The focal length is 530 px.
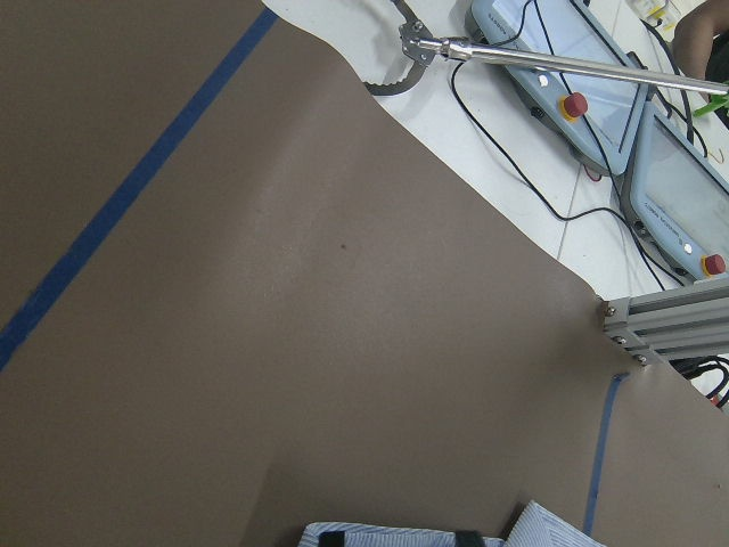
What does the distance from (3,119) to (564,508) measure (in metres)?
0.43

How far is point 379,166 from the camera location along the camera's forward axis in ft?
1.24

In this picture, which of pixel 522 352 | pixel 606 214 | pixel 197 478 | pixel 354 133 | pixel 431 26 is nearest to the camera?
pixel 197 478

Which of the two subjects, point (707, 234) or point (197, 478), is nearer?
point (197, 478)

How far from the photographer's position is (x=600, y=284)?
67.6 centimetres

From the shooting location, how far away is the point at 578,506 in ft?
1.33

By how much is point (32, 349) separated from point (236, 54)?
209 mm

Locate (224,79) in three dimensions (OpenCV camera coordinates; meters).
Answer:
(-0.086, -0.121, 0.324)

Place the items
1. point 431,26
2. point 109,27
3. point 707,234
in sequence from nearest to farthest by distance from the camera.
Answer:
1. point 109,27
2. point 431,26
3. point 707,234

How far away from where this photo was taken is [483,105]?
2.075 ft

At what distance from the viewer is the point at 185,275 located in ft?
0.93

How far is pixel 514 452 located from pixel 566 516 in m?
0.07

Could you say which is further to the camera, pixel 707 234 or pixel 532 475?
pixel 707 234

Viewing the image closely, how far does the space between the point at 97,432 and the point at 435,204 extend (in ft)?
0.88

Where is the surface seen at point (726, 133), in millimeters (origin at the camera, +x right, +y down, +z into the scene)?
(704, -278, 1028)

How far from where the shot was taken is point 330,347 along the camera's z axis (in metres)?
0.32

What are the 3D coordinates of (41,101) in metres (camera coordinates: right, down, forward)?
(-0.162, -0.087, 0.264)

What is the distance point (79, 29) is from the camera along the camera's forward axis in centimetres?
28.3

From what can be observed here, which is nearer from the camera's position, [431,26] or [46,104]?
[46,104]

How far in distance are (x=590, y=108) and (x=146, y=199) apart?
623 millimetres

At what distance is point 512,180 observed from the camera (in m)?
0.63

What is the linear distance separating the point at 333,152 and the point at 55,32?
0.552 feet

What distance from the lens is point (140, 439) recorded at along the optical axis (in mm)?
253
